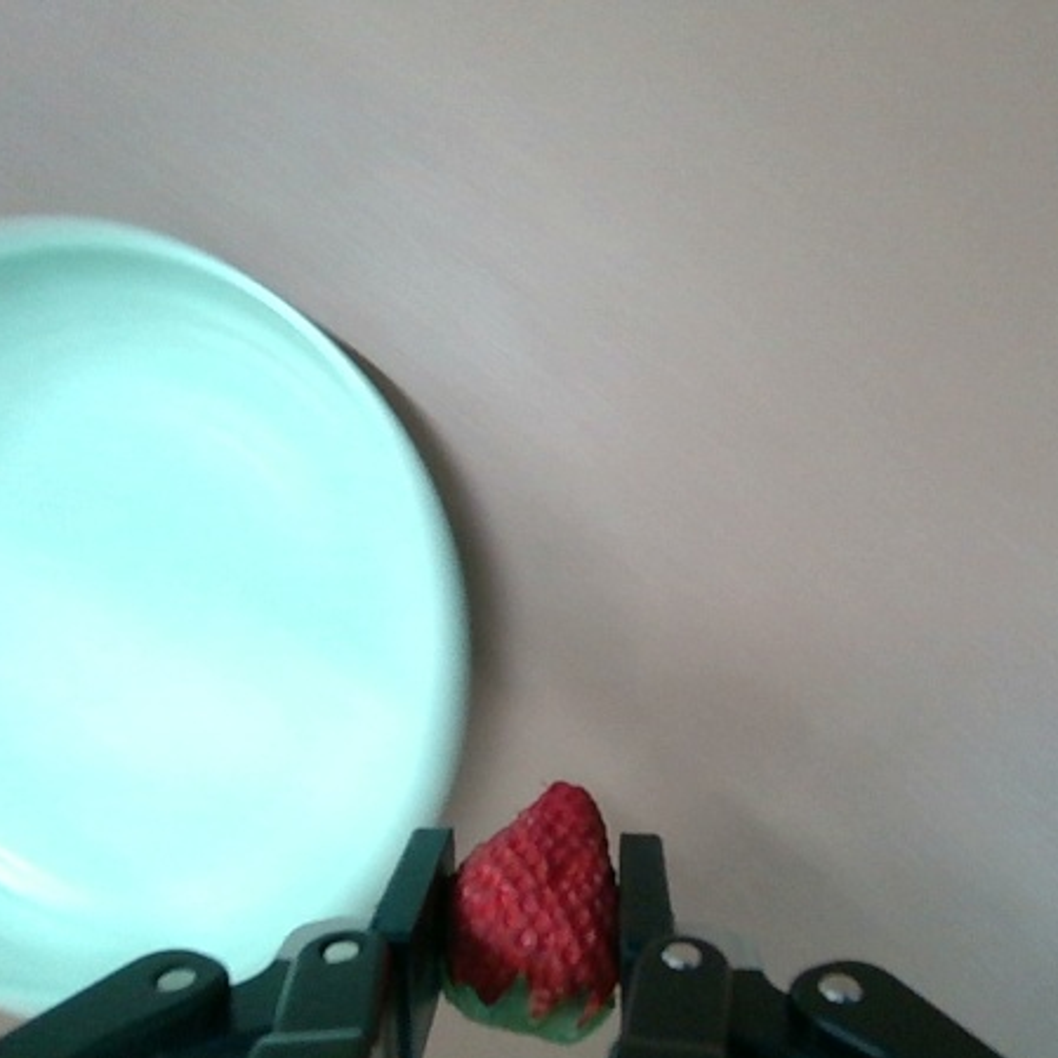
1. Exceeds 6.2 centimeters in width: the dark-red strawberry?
No.
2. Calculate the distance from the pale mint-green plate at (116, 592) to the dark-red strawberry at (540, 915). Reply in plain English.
The pale mint-green plate and the dark-red strawberry are 17.0 centimeters apart.
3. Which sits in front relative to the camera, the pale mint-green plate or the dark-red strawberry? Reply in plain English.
Comparing the pale mint-green plate and the dark-red strawberry, the smaller distance from the camera belongs to the dark-red strawberry.
